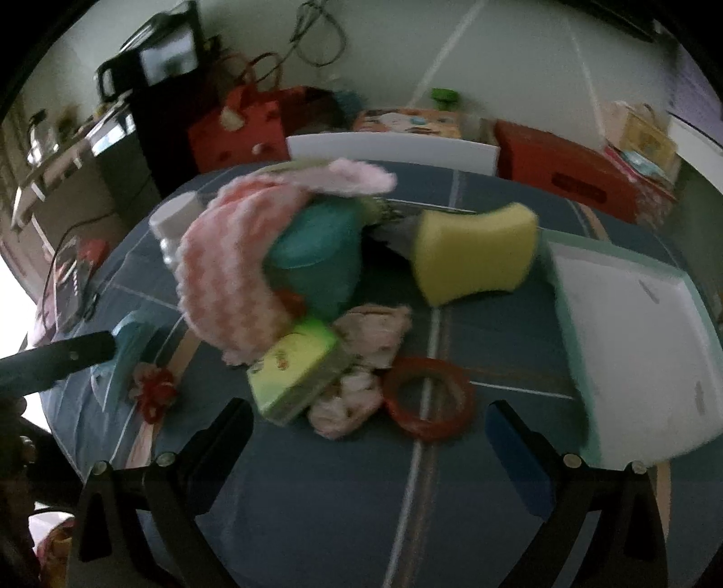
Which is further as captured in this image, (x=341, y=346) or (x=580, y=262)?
(x=580, y=262)

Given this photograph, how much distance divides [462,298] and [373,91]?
0.706m

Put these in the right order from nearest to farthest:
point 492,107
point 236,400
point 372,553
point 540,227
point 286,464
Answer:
point 236,400
point 372,553
point 286,464
point 540,227
point 492,107

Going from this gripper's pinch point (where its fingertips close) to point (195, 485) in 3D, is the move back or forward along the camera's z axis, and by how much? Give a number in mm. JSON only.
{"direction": "back", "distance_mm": 73}

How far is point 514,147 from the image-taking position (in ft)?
1.330

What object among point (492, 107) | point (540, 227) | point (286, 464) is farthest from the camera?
point (492, 107)

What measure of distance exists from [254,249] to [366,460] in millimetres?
139

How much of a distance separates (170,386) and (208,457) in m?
0.149

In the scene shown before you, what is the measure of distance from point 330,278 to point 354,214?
47 millimetres

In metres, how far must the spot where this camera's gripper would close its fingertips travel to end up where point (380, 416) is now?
0.049

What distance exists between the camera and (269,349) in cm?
17.7

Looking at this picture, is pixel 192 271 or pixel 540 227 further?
pixel 540 227

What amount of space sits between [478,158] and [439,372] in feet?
1.373

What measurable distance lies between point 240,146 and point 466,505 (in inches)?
28.28

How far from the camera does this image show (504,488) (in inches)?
5.24

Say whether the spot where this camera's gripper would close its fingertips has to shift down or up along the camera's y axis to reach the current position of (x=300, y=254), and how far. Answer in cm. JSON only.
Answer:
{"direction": "up", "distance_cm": 7.3}

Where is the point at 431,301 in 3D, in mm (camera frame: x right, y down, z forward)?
(51, -14, 210)

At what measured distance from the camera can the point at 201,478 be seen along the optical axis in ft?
0.198

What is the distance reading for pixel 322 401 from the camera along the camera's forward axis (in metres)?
0.158

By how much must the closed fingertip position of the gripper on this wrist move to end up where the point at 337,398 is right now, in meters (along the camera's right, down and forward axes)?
(-0.017, 0.009, 0.027)

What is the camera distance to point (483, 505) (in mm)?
129

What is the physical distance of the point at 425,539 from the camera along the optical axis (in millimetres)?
120

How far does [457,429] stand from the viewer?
0.500 ft

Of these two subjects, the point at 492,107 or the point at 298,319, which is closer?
the point at 298,319

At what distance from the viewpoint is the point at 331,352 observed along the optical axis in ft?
0.491

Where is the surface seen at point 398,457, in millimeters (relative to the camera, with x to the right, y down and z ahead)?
(20, 84, 154)

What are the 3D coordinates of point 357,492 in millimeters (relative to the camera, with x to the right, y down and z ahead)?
(-5, 102, 142)
